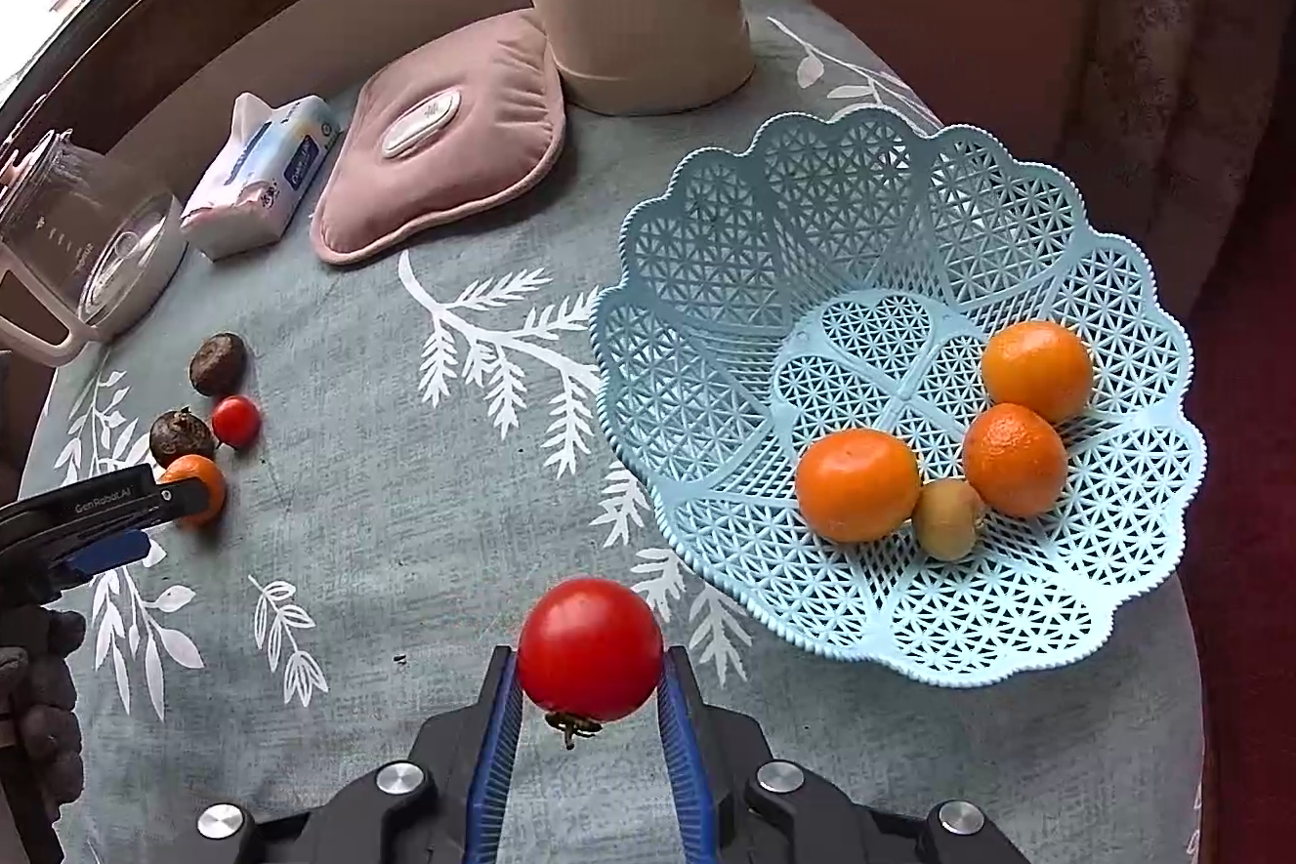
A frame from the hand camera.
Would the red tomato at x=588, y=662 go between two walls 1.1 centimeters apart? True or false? false
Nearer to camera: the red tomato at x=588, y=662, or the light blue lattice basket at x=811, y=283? The nearer one is the red tomato.
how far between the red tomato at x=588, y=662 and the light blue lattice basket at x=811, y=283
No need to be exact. Straight line: 8 inches.
